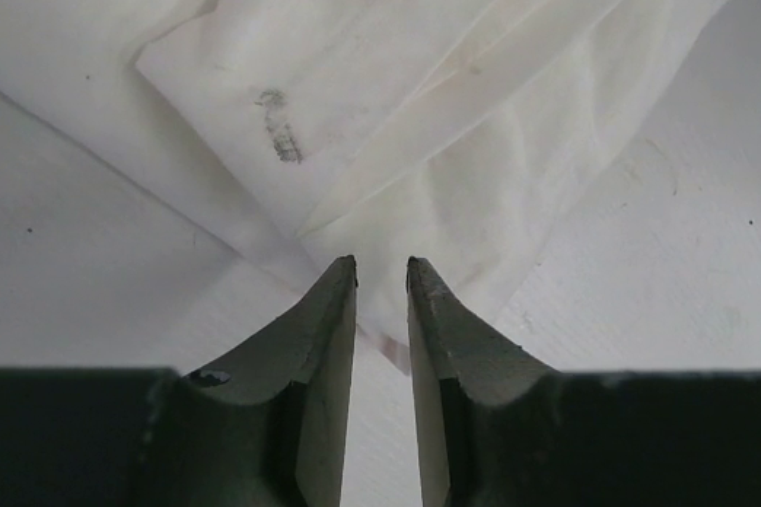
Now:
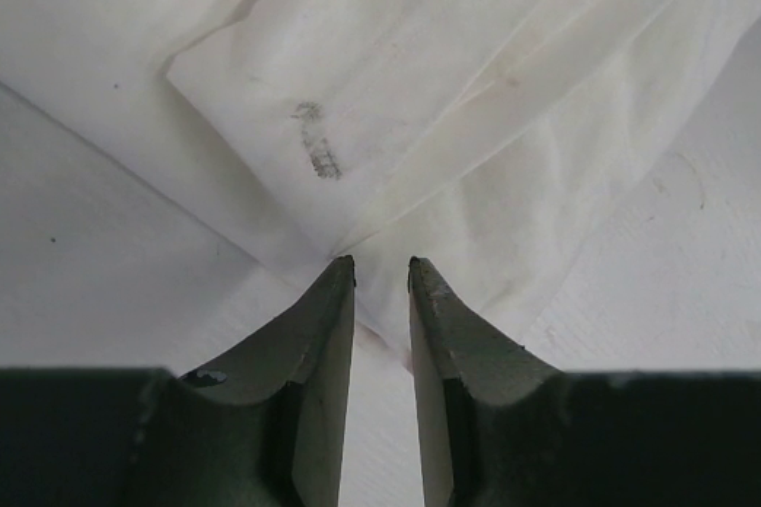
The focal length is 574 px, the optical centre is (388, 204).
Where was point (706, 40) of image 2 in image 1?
[667, 26]
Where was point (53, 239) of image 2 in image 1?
[29, 230]
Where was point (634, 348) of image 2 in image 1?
[613, 334]
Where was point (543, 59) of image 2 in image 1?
[506, 45]
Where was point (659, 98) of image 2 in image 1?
[623, 83]
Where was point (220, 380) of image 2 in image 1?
on the gripper
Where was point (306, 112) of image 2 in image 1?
[270, 99]
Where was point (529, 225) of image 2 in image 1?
[498, 208]
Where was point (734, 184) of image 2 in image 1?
[705, 171]
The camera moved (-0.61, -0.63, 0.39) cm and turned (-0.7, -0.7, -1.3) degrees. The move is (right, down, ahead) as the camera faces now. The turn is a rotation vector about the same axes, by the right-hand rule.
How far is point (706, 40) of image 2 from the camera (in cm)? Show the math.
Match in image 1: (667, 26)
Lens distortion: small
Corrected for the turn = (667, 26) rotated by (0.7, 0.7, 1.3) degrees = (681, 24)
Parallax in x = 681 - 706 = -25 px
Pixels from centre = 681 - 388 = 293 px
Depth = (focal length * move right - pixels from centre * move ahead) / parallax = (574 * (-0.61) - 293 * 0.39) / (-25) = (-350.14 - 114.27) / (-25) = -464.41 / (-25) = 18.6 cm
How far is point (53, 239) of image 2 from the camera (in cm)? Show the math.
Match in image 1: (29, 230)
Lens distortion: small
Corrected for the turn = (29, 230) rotated by (0.7, 0.7, 1.3) degrees = (38, 215)
Parallax in y = 215 - 239 = -24 px
Pixels from centre = 215 - 204 = 11 px
Depth = (focal length * move down - pixels from centre * move ahead) / parallax = (574 * (-0.63) - 11 * 0.39) / (-24) = (-361.62 - 4.29) / (-24) = -365.91 / (-24) = 15.2 cm
